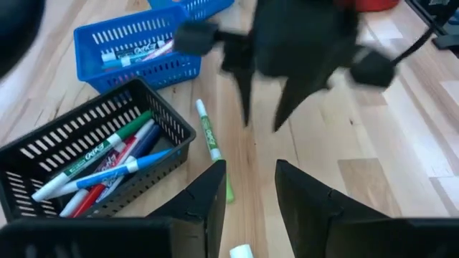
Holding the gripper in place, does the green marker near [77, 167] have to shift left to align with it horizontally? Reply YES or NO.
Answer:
NO
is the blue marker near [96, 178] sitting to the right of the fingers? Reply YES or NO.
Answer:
NO
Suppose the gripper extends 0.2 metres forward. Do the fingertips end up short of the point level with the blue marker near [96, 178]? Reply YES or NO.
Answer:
NO
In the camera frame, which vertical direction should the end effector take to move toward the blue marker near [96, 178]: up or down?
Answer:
down
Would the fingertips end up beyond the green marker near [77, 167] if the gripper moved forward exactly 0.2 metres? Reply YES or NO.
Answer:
YES
